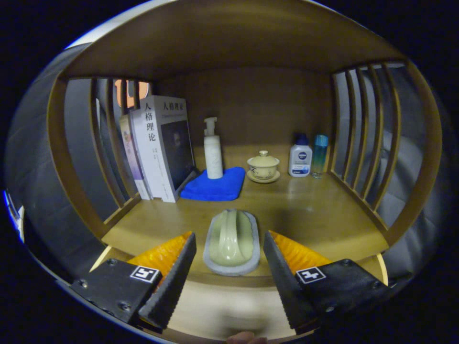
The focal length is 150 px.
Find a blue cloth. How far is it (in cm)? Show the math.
Position in the image: (213, 187)
Edges: (185, 186), (242, 183)
Size in pixels = sqrt((242 - 185)^2 + (186 - 183)^2) = 57 px
Actual size ≈ 14.0 cm
Depth = focal length * actual size / size in pixels = 150 * 14.0 / 57 = 36.8 cm
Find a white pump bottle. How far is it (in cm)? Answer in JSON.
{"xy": [213, 150], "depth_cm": 40.4}
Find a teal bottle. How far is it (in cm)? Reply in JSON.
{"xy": [320, 155], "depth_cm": 36.9}
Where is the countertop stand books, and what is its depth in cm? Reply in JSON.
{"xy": [160, 148], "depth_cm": 28.1}
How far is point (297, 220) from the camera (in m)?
0.247
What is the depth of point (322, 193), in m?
0.318
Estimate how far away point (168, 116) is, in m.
0.301
